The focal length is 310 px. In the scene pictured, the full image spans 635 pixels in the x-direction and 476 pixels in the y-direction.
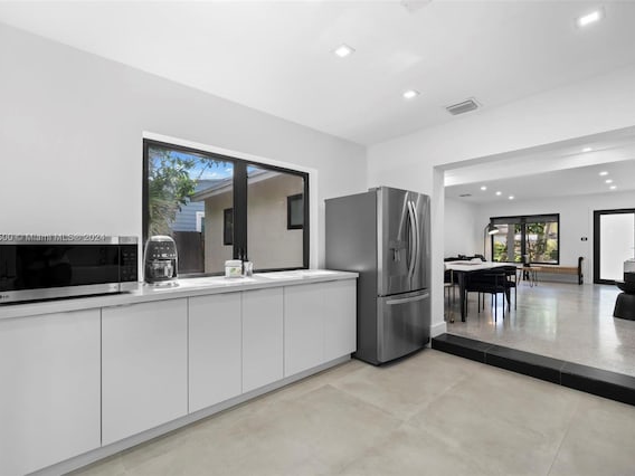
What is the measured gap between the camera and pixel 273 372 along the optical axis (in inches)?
102

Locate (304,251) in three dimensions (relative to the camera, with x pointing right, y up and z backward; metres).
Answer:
(-0.16, -0.17, -3.84)

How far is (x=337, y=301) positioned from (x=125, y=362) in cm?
188

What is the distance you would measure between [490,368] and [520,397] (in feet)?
1.93

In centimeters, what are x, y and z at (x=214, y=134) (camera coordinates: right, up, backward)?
(-97, 98, -290)

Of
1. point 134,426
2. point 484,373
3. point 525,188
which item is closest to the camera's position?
point 134,426

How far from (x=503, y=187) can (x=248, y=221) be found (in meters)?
7.15

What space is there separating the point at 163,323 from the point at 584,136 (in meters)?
3.70

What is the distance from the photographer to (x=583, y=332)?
401cm

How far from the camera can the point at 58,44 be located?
2127 mm

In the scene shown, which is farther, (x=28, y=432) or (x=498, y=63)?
(x=498, y=63)

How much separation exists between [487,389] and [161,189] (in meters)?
3.35

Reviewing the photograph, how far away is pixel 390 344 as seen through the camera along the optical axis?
10.4 ft

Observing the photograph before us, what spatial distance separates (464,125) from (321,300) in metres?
2.50

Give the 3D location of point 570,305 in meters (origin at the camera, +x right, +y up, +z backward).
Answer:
(4.80, -1.28, -5.77)

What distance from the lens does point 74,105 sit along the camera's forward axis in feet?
7.10

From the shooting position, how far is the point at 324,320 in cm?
302

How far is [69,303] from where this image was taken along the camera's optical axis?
1.68 meters

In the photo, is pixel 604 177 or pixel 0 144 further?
pixel 604 177

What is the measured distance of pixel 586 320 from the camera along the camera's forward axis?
4671mm

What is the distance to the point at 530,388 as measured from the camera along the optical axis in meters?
2.66

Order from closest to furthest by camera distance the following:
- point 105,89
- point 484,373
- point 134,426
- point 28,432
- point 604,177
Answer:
point 28,432 < point 134,426 < point 105,89 < point 484,373 < point 604,177
